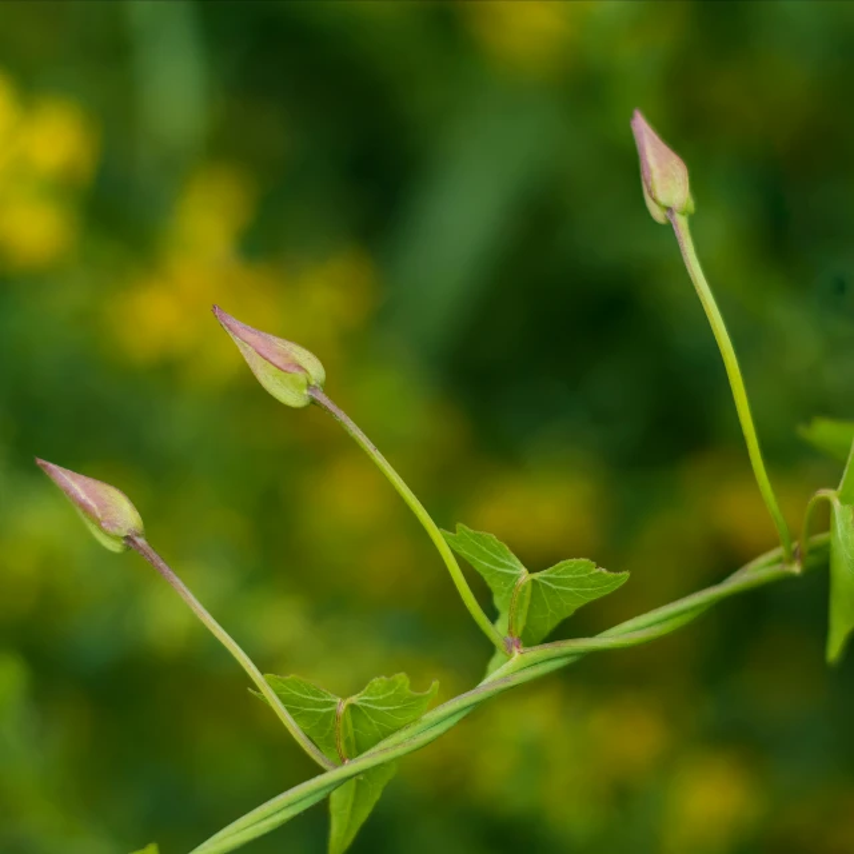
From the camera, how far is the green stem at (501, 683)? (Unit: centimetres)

34.8 cm

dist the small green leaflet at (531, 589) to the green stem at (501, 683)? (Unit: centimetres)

2.1 cm

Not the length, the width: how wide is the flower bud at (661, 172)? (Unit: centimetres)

0.9 cm

